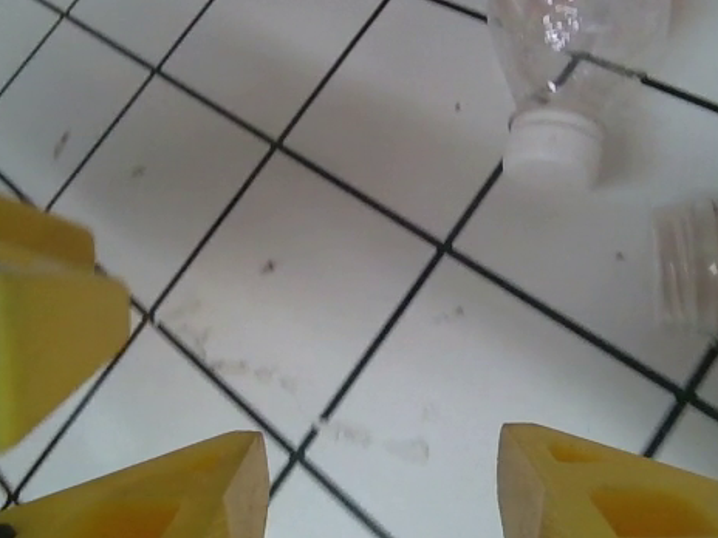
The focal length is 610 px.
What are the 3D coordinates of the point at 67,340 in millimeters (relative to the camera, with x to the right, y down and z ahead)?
(-58, 14, 122)

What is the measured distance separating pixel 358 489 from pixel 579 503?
0.568ft

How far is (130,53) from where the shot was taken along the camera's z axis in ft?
1.135

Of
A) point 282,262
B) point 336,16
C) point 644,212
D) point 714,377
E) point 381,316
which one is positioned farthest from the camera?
point 336,16

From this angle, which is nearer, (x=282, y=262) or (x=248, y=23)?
(x=282, y=262)

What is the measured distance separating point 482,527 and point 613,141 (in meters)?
0.151

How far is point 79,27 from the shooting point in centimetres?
36.9

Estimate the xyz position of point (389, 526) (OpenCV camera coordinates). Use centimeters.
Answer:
(1.1, 9.2, 22.2)

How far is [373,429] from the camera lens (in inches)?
9.22

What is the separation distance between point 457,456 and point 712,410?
8.5 centimetres

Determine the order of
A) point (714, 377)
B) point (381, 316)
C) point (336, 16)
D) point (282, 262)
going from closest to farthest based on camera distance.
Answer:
point (714, 377), point (381, 316), point (282, 262), point (336, 16)

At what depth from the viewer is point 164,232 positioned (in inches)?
11.70

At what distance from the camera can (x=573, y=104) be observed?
20.9 centimetres

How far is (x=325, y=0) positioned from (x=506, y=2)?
0.123 m

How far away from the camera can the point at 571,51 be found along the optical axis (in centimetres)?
20.9

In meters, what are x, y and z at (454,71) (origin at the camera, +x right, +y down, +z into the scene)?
(0.043, -0.088, 0.268)

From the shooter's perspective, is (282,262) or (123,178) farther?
(123,178)

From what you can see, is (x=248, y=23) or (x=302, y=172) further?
(x=248, y=23)

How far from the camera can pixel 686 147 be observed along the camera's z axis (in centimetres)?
22.4

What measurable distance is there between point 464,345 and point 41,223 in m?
0.151

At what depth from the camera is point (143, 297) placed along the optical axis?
290 mm

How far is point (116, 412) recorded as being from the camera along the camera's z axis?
276 millimetres

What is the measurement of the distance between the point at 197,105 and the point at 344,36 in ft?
0.278
